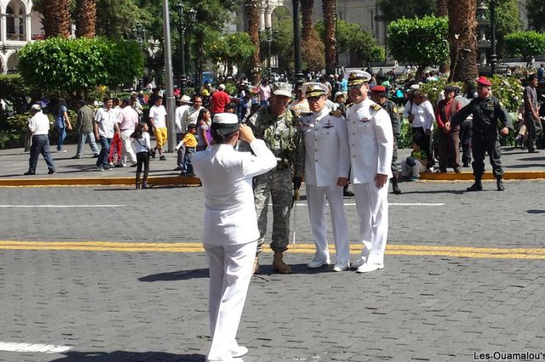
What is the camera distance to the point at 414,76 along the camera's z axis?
4739 cm

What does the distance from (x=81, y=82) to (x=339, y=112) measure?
77.7 feet

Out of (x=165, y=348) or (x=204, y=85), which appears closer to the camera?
(x=165, y=348)

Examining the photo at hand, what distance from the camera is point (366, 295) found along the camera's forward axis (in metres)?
9.05

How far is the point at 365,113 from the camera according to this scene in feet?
32.8

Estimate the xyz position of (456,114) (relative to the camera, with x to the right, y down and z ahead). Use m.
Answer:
(3.00, -1.08, 16.62)

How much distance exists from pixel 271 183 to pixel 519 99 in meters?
15.4

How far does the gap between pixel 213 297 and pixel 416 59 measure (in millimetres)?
38511

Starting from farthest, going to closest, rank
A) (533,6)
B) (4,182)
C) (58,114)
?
(533,6)
(58,114)
(4,182)

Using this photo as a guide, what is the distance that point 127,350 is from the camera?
7.72 meters

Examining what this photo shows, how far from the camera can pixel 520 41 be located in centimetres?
7952

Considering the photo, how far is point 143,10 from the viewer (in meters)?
59.9

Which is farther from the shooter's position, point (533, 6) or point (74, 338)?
point (533, 6)

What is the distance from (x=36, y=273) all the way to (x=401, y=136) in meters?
14.0

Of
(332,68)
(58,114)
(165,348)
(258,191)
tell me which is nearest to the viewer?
(165,348)

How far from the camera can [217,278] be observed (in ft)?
23.7

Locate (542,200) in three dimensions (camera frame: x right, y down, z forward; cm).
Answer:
(392, 28, 1484)

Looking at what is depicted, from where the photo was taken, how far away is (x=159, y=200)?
17.7 metres

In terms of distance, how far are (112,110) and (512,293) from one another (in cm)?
1776

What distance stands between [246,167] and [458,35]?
21016 mm

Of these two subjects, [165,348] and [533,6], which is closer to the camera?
[165,348]

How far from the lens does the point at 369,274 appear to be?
9939 millimetres

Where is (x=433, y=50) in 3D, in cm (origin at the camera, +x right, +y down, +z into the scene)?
(701, -569, 4436)
